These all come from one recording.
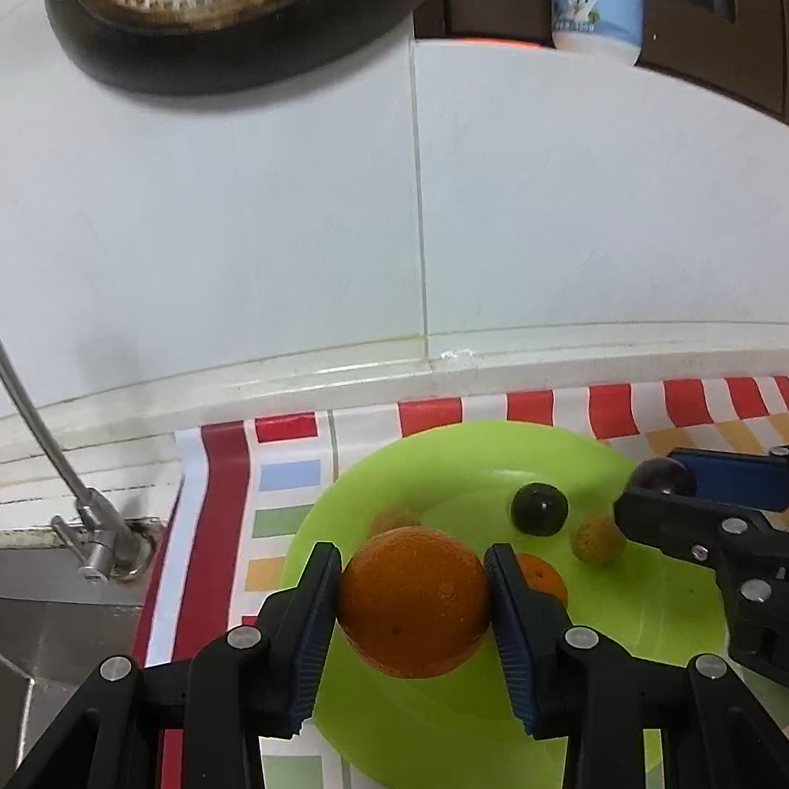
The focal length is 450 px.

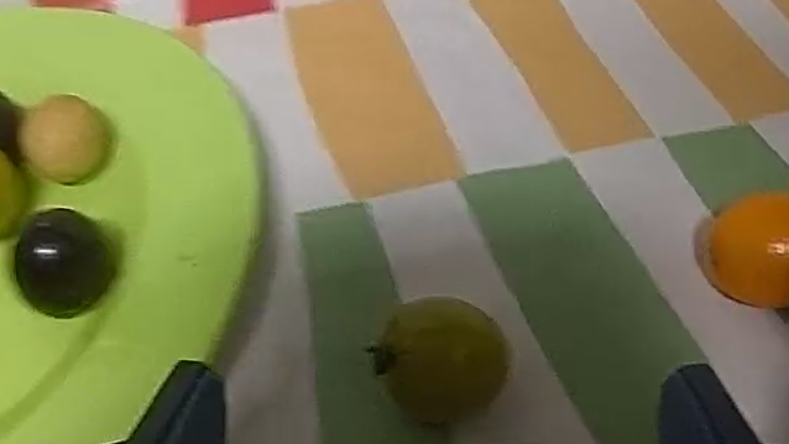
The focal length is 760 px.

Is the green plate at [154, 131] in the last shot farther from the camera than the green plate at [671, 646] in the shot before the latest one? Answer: yes
